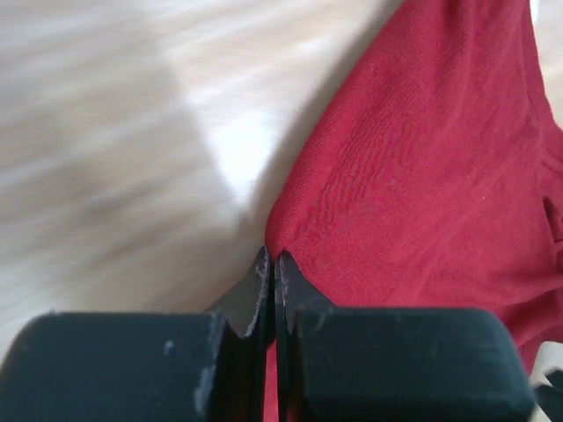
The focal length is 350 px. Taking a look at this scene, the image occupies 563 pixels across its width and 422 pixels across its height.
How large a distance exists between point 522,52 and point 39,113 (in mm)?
225

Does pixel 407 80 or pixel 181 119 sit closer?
pixel 181 119

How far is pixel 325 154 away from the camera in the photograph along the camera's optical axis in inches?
5.56

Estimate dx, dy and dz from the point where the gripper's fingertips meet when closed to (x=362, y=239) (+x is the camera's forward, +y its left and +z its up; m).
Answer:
(0.008, -0.040, 0.006)

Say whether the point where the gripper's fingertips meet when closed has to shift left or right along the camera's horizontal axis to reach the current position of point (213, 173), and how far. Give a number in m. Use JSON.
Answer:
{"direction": "left", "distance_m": 0.023}

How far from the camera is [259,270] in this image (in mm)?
114

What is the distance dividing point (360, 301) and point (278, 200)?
0.067m

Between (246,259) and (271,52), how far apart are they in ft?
0.275

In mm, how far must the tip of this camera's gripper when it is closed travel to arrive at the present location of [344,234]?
32

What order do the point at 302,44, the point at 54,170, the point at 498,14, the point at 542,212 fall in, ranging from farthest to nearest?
the point at 542,212
the point at 498,14
the point at 302,44
the point at 54,170

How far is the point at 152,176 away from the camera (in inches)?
4.87

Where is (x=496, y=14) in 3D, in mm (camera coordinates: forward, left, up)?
(160, -100, 93)

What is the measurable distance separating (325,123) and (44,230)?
0.108 metres

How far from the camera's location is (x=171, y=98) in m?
0.121

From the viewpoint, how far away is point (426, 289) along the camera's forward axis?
0.188m

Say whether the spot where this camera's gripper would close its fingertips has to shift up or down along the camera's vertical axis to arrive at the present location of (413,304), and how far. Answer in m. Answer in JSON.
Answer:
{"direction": "down", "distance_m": 0.031}

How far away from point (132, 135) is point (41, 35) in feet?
0.121

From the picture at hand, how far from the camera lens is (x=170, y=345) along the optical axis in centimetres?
3.1

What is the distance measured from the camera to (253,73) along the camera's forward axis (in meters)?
0.131

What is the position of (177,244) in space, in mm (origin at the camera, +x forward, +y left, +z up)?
(133, 40, -12)

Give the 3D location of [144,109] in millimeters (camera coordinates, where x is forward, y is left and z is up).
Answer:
(118, 47, 36)

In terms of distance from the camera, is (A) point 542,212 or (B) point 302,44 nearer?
(B) point 302,44

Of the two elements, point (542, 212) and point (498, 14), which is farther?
point (542, 212)

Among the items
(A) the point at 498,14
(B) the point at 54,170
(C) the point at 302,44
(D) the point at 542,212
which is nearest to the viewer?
(B) the point at 54,170

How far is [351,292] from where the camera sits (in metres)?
0.162

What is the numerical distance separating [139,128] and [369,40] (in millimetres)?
103

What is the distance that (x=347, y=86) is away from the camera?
14.1 centimetres
